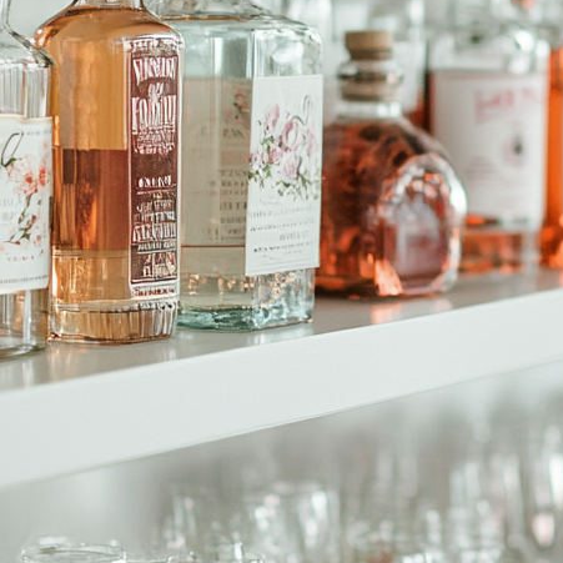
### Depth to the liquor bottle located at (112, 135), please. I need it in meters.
About 1.600m.

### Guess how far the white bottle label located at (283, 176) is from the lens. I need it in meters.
It's roughly 1.706m from the lens.

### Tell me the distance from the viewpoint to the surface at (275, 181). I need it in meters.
The surface at (275, 181) sits about 1.699m away.

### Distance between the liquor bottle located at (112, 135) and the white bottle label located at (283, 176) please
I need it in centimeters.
~13.8cm

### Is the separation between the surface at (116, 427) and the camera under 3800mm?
yes

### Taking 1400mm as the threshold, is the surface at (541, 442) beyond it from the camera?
yes

